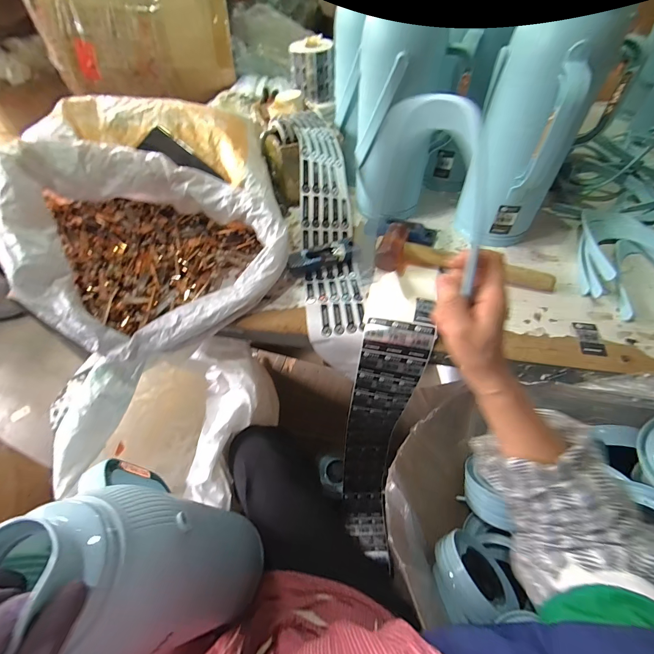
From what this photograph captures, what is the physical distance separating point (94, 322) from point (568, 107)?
2.231 ft

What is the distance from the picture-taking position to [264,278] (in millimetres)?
495

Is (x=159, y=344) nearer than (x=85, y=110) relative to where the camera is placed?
Yes

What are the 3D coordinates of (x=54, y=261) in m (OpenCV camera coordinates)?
(-0.387, -0.093, 0.447)

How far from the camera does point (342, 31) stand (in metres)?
0.550

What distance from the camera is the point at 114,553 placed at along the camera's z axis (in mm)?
214

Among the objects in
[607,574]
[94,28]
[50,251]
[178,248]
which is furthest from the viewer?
[94,28]

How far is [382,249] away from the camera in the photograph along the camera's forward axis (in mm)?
530

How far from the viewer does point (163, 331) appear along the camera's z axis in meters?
0.473

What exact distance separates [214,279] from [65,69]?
3.539ft

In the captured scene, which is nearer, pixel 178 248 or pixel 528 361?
pixel 528 361

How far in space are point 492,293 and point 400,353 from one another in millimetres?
225

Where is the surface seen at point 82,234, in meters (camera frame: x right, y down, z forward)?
(-0.419, -0.159, 0.540)

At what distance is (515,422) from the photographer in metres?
0.289

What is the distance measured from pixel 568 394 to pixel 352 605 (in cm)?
43.3

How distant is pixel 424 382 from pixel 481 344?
0.721 metres

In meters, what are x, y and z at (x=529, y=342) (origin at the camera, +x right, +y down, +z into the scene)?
(0.297, 0.023, 0.461)

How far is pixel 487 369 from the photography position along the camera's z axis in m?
0.275

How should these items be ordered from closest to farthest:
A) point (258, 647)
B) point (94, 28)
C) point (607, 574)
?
point (607, 574) → point (258, 647) → point (94, 28)

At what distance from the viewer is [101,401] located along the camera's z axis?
0.505 meters

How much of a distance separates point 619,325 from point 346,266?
431mm

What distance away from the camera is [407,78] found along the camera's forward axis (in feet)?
1.545
